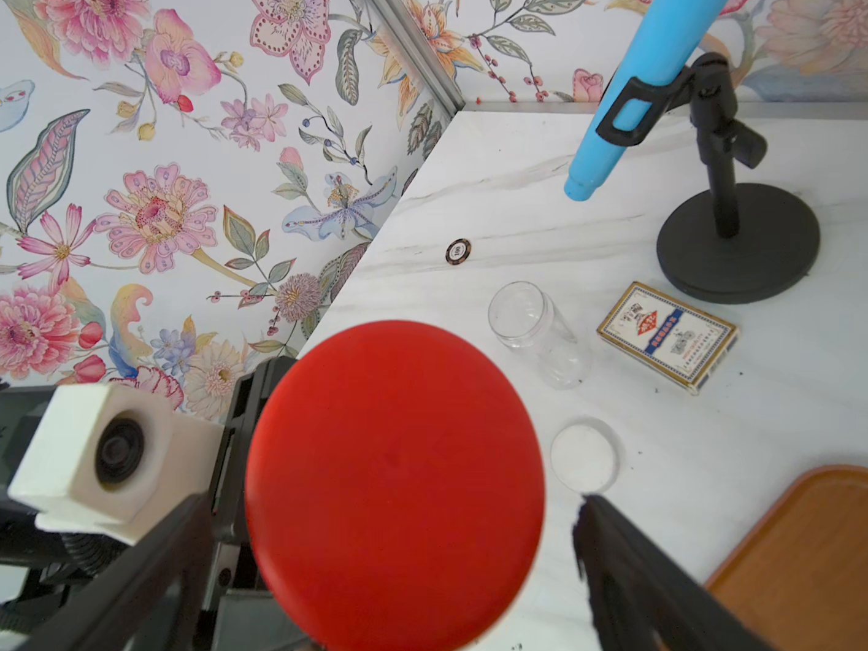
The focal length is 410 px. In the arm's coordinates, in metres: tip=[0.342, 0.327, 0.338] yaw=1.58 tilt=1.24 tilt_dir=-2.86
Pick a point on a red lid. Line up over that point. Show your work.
Red lid: at (393, 491)
Where the gripper would land: (396, 525)
Offset right in the image ≈ 0.010 m
Offset up in the image ≈ 0.003 m
Image right, in the arm's axes = (cos(yaw), sin(yaw)) = (cos(1.58), sin(1.58)) = (-0.009, 1.000)
Image up, in the arm's axes = (-sin(yaw), cos(yaw)) = (-1.000, -0.009)
Move = offset right * image right + offset up * image up = 0.010 * (-0.009, 1.000) + 0.003 * (-1.000, -0.009) = (-0.003, 0.010) m
New position = tip + move = (0.342, 0.327) + (-0.003, 0.010) = (0.339, 0.337) m
Length of the move = sqrt((-0.003)^2 + 0.010^2) = 0.010 m
Lined up to begin with (within 0.02 m)? 0.010 < 0.02, so yes
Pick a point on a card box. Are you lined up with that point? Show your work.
Card box: at (666, 335)
Where the gripper would land: (396, 525)
Offset right in the image ≈ 0.070 m
Offset up in the image ≈ 0.181 m
Image right, in the arm's axes = (cos(yaw), sin(yaw)) = (cos(1.58), sin(1.58)) = (-0.009, 1.000)
Image up, in the arm's axes = (-sin(yaw), cos(yaw)) = (-1.000, -0.009)
Move = offset right * image right + offset up * image up = 0.070 * (-0.009, 1.000) + 0.181 * (-1.000, -0.009) = (-0.182, 0.068) m
New position = tip + move = (0.342, 0.327) + (-0.182, 0.068) = (0.160, 0.395) m
Length of the move = sqrt((-0.182)^2 + 0.068^2) = 0.194 m
Lined up (within 0.02 m)? 0.194 >= 0.02, so no
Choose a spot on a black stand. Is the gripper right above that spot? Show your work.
Black stand: at (737, 243)
Where the gripper would land: (396, 525)
Offset right in the image ≈ 0.147 m
Offset up in the image ≈ 0.239 m
Image right, in the arm's axes = (cos(yaw), sin(yaw)) = (cos(1.58), sin(1.58)) = (-0.009, 1.000)
Image up, in the arm's axes = (-sin(yaw), cos(yaw)) = (-1.000, -0.009)
Move = offset right * image right + offset up * image up = 0.147 * (-0.009, 1.000) + 0.239 * (-1.000, -0.009) = (-0.240, 0.145) m
New position = tip + move = (0.342, 0.327) + (-0.240, 0.145) = (0.102, 0.472) m
Length of the move = sqrt((-0.240)^2 + 0.145^2) = 0.280 m
Lined up (within 0.02 m)? 0.280 >= 0.02, so no
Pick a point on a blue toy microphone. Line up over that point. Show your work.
Blue toy microphone: at (641, 65)
Where the gripper would land: (396, 525)
Offset right in the image ≈ 0.113 m
Offset up in the image ≈ 0.239 m
Image right, in the arm's axes = (cos(yaw), sin(yaw)) = (cos(1.58), sin(1.58)) = (-0.009, 1.000)
Image up, in the arm's axes = (-sin(yaw), cos(yaw)) = (-1.000, -0.009)
Move = offset right * image right + offset up * image up = 0.113 * (-0.009, 1.000) + 0.239 * (-1.000, -0.009) = (-0.240, 0.111) m
New position = tip + move = (0.342, 0.327) + (-0.240, 0.111) = (0.102, 0.438) m
Length of the move = sqrt((-0.240)^2 + 0.111^2) = 0.264 m
Lined up to begin with (within 0.02 m)? 0.264 >= 0.02, so no
